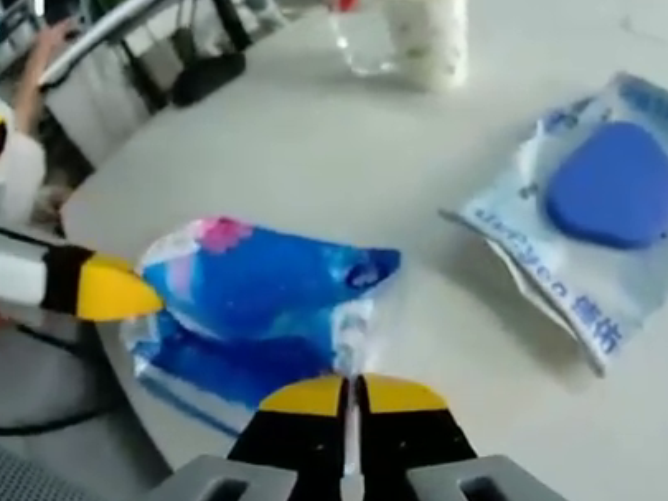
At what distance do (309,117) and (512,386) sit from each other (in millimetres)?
234

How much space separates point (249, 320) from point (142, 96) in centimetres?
164.8

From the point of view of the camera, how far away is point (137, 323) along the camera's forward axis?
6.43 inches

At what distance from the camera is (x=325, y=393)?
3.87 inches

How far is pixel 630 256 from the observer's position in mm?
126

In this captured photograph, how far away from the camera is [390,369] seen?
14.0 centimetres

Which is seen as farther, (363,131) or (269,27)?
(269,27)

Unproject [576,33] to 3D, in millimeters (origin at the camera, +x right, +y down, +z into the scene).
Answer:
(257, -221, 248)

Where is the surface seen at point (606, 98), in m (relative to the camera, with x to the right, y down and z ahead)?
(0.193, -0.102, 0.174)

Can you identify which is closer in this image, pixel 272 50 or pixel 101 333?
pixel 101 333

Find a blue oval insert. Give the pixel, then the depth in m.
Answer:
(614, 203), 0.135 m

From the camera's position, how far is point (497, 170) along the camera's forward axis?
182mm

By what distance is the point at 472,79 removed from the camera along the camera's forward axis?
237 mm

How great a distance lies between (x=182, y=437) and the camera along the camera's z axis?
0.14m

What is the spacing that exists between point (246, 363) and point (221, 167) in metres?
0.17

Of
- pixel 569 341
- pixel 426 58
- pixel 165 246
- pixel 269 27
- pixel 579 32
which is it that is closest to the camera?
pixel 569 341

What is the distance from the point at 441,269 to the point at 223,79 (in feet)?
1.08

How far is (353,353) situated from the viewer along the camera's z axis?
12.7cm
